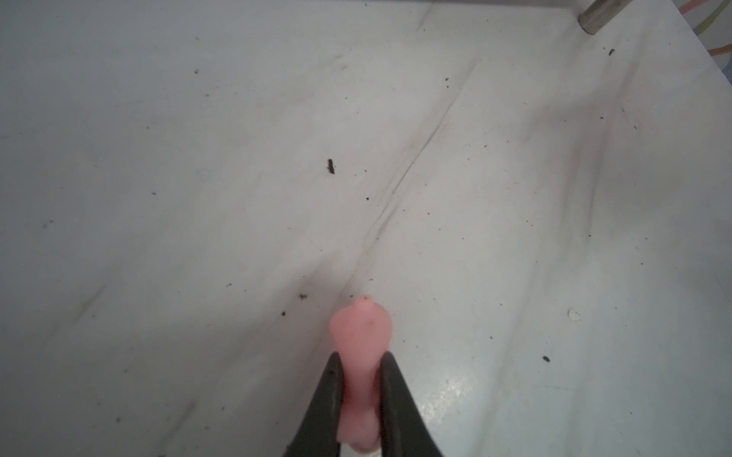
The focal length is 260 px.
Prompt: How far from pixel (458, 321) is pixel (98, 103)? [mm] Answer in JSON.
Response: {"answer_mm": 194}

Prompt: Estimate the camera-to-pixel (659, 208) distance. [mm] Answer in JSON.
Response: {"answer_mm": 213}

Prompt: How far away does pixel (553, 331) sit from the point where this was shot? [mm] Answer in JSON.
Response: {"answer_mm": 149}

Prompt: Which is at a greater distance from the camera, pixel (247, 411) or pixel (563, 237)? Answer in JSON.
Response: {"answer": "pixel (563, 237)"}

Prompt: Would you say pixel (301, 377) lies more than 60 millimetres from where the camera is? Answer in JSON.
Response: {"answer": true}

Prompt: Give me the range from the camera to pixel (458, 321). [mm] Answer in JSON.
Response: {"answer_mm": 133}

